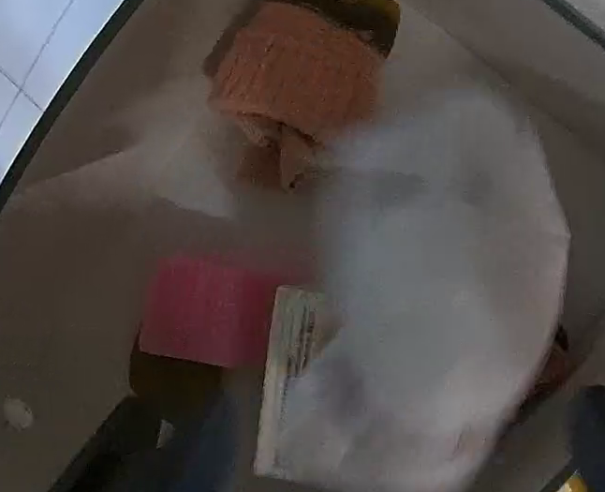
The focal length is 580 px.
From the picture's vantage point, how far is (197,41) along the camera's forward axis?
0.742ft

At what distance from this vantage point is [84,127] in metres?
0.207

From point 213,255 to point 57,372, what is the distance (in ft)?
0.389

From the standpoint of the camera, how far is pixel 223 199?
27.0cm

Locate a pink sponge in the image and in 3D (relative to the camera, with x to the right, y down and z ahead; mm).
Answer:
(210,313), at (-40, 29, 245)

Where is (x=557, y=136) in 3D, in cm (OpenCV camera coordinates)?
(10.7, -4.7, 22.5)

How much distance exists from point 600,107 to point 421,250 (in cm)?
8.1

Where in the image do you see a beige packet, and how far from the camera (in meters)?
[294, 350], 0.204 meters

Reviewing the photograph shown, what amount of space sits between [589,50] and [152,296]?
0.200 metres

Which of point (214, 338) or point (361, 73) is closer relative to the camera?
point (361, 73)

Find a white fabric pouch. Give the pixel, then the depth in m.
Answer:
[444,266], 0.172 m

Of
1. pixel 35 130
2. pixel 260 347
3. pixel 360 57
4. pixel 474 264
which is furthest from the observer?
pixel 260 347

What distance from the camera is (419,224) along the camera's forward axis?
17.7 cm

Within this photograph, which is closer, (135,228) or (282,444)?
(282,444)

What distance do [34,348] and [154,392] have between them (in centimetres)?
7.5

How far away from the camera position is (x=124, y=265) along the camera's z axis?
0.285 meters

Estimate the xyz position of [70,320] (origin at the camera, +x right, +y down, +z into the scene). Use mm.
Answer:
(-126, 39, 293)

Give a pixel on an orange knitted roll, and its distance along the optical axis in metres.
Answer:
(294, 69), 0.210 metres

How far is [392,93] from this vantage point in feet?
0.810

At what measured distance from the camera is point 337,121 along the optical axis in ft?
0.700

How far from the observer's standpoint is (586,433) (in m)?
0.094
